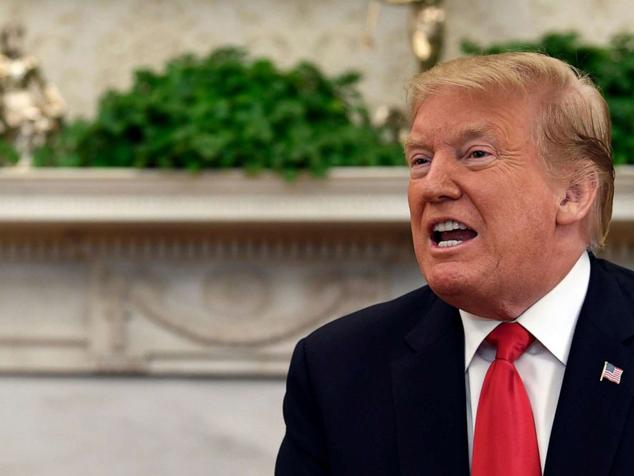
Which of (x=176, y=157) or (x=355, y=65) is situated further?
(x=355, y=65)

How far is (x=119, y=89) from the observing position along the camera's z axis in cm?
674

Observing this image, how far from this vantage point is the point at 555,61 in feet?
6.91

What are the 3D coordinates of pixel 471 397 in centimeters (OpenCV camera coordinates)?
(17, 18, 215)

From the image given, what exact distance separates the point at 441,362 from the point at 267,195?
132 inches

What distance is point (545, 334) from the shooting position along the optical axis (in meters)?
2.09

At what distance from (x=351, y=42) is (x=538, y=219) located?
4.64m

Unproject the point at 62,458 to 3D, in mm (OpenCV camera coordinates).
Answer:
(-750, 649, 5618)

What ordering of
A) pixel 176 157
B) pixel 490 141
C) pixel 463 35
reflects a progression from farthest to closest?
pixel 463 35, pixel 176 157, pixel 490 141

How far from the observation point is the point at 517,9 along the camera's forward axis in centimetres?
655

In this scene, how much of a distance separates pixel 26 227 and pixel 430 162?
4130mm

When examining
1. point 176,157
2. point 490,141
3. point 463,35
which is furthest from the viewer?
point 463,35

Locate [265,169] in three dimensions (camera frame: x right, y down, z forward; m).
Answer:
(-0.15, -0.20, 5.49)

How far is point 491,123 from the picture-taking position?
2023mm

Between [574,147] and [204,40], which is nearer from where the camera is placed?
[574,147]

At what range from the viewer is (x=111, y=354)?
20.8ft

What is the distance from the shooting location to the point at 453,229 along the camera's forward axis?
6.75 feet

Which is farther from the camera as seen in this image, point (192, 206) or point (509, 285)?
point (192, 206)

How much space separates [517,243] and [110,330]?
4369mm

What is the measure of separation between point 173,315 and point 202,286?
0.44ft

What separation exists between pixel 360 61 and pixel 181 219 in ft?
4.29

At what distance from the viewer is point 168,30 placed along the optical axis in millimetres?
6759

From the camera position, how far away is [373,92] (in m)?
6.61
